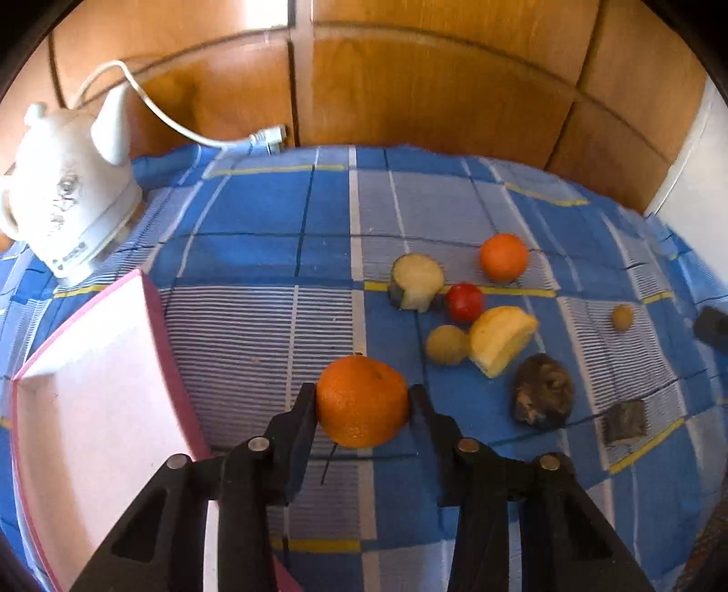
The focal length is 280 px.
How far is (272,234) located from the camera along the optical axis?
201mm

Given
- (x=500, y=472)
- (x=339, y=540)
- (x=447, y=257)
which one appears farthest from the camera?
(x=447, y=257)

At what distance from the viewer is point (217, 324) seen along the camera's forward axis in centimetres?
15.8

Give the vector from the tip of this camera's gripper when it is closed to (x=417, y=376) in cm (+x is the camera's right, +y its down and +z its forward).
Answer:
(3.1, -0.2, 2.4)

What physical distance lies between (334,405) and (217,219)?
19.3 centimetres

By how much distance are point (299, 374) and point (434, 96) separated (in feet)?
1.127

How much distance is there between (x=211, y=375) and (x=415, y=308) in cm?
12.9

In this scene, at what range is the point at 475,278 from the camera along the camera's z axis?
0.196 meters

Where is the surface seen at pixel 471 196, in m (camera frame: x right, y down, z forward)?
(0.112, -0.124, 0.251)

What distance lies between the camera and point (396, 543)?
0.338 feet

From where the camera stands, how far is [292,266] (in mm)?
186

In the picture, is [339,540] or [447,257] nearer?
[339,540]

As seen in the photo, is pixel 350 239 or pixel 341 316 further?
pixel 350 239

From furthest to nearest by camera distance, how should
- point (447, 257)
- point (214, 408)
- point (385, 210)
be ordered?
point (385, 210) → point (447, 257) → point (214, 408)

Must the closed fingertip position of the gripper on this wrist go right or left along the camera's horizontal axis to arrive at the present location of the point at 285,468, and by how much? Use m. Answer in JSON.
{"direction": "left", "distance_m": 0.021}

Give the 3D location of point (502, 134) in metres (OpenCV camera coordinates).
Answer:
(0.196, -0.256, 0.293)

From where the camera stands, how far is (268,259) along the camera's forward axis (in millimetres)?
187

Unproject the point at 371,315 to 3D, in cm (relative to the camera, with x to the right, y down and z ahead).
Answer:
(0.6, -0.1, 17.3)

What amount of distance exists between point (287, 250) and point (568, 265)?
25.7 cm

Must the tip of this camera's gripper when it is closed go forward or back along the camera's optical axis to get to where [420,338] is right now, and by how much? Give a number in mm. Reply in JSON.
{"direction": "forward", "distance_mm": 37}

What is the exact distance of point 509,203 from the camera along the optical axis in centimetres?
25.5

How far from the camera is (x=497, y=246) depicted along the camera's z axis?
17.7 cm

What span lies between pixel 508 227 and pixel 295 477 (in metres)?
0.265

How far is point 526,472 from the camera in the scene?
6.3 cm

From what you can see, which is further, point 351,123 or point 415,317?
point 351,123

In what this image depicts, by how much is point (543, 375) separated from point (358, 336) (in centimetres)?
11.2

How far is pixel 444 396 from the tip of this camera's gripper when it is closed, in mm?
51
